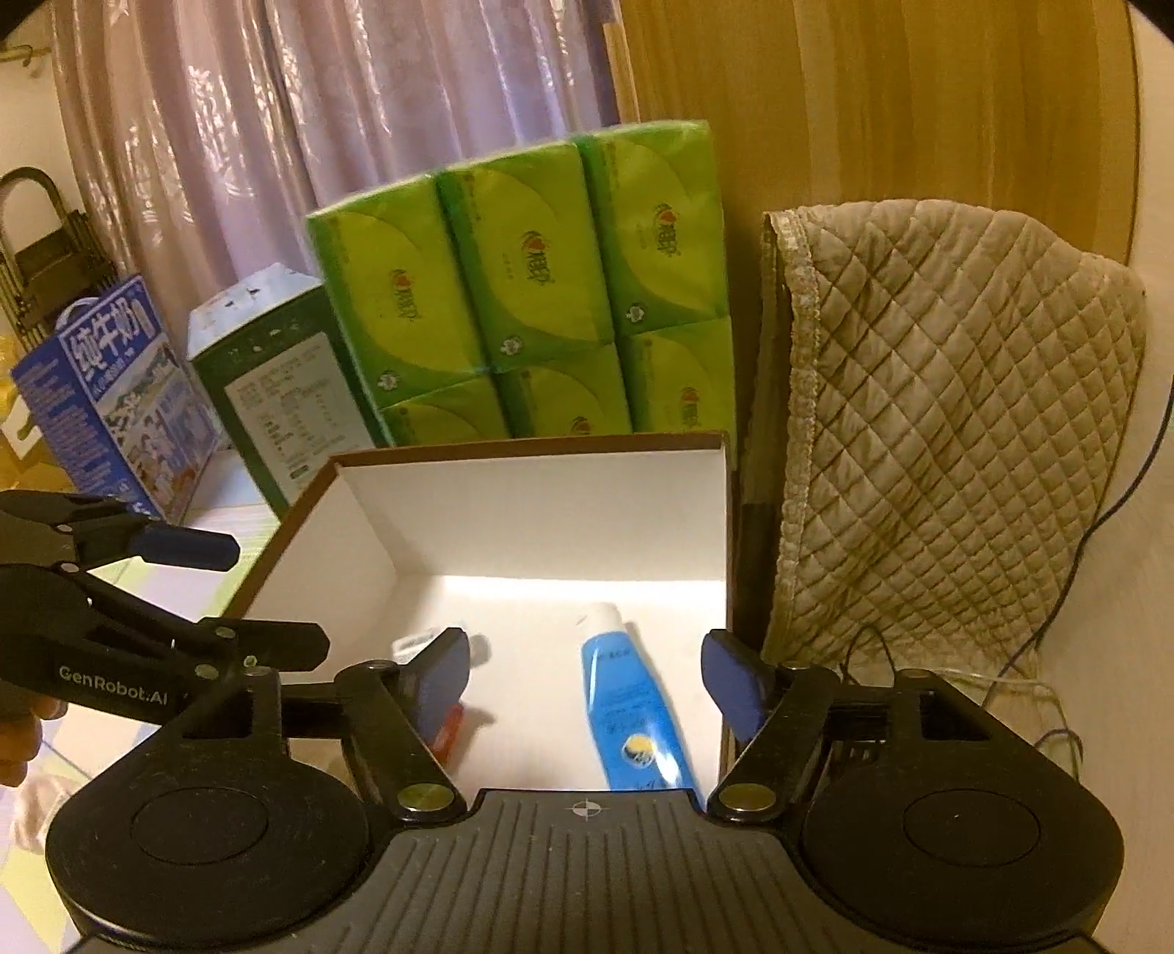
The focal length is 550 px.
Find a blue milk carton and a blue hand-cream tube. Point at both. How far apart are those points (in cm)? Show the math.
Blue milk carton: at (119, 415), depth ≈ 43.0 cm
Blue hand-cream tube: at (633, 730), depth ≈ 27.2 cm
Offset across the image ≈ 57.3 cm
Depth offset = 43.0 - 27.2 = 15.8 cm
Total distance = √(offset across the image² + depth offset²) = √(57.3² + 15.8²) = 59.4 cm
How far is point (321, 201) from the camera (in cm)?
110.9
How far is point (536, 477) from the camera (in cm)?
31.1
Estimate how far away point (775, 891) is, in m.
0.042
